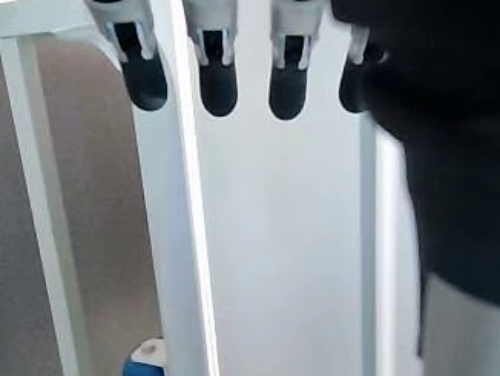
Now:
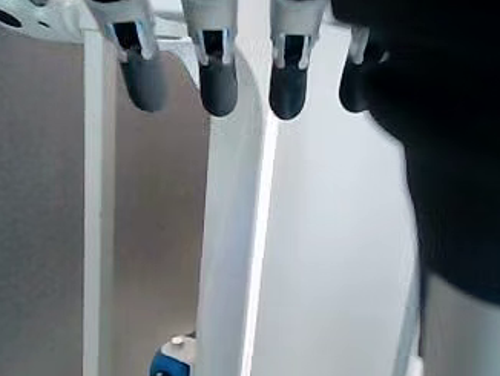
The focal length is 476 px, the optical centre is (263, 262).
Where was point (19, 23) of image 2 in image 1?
out of view
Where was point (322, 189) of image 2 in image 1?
[261, 146]
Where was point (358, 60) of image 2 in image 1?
on the gripper
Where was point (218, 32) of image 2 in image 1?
on the gripper
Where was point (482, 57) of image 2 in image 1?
on the gripper
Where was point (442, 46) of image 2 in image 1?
on the gripper
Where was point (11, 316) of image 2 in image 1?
out of view
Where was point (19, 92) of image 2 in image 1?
out of view
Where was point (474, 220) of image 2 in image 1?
on the gripper
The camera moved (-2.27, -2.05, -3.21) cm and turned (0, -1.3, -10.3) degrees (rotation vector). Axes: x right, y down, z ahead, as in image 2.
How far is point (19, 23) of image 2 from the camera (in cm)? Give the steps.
Match in image 1: out of view, so can't triangulate
Estimated depth ≈ 59.6 cm
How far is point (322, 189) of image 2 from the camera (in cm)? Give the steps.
Match in image 1: (261, 146)
Lens distortion: small
Without the rotation = (261, 146) rotated by (0, 1.3, 10.3) degrees = (293, 148)
Disparity in y = 148 - 189 = -41 px
Pixels from centre = 148 - 262 = -114 px
Depth = (focal length * move down - pixels from centre * move ahead) / disparity = (476 * (-2.05) - (-114) * (-3.21)) / (-41) = (-975.8 - 365.94) / (-41) = -1341.74 / (-41) = 32.7 cm
